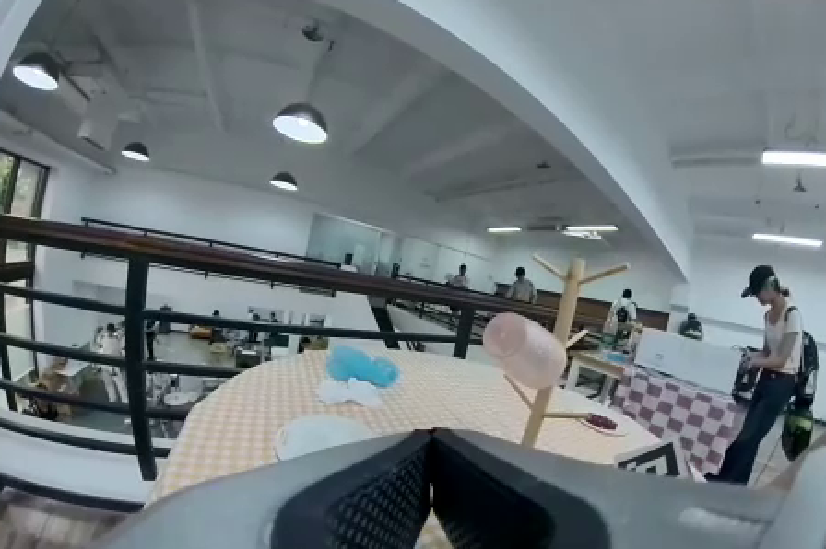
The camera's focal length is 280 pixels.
A string stretched from the wooden mug tree at (574, 280) to the pink cup at (524, 349) would measure 14 cm.
The real-world width of the pink cup at (524, 349) is close to 6 cm.
